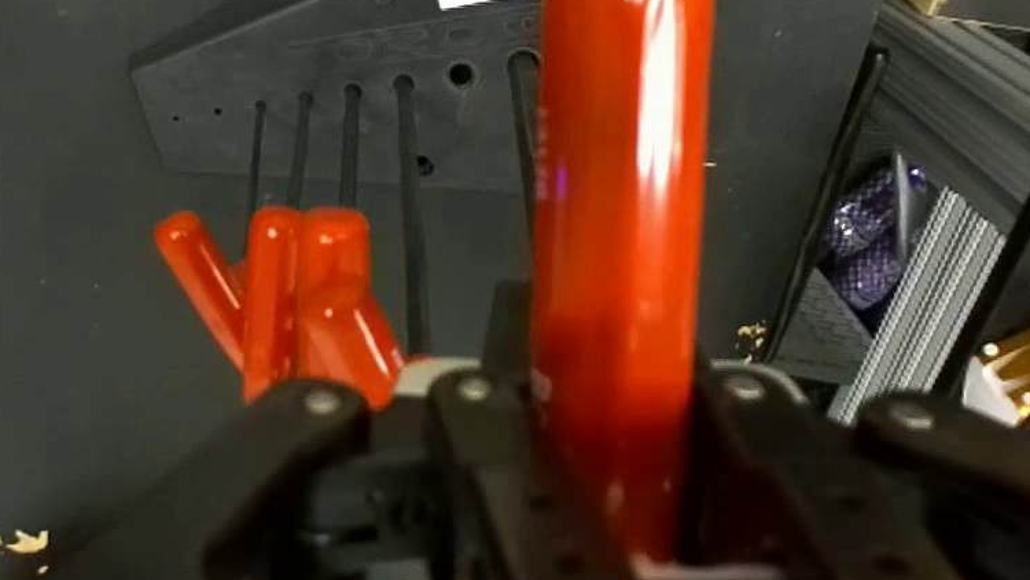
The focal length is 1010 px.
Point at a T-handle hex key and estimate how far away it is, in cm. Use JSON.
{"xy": [624, 177], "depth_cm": 12.2}
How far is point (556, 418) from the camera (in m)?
0.12
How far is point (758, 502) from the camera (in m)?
0.10
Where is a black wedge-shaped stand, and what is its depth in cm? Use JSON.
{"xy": [294, 52], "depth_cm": 41.2}
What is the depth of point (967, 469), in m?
0.11
